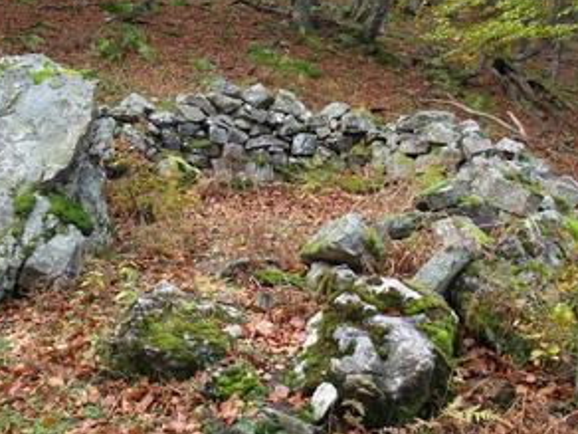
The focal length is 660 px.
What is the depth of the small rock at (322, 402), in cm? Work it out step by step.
Edges: (334, 385), (312, 418)
Physical size ≈ 25.6 cm
Apparent size = √((334 − 312)² + (418 − 385)²) = 40 px
Depth = focal length × physical size / apparent size = 660 × 25.6 / 40 = 422.4 cm
